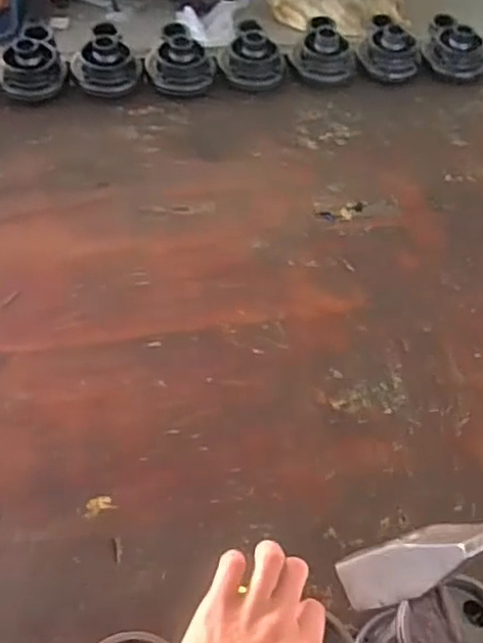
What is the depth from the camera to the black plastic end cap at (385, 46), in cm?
119.3
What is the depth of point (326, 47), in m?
1.14
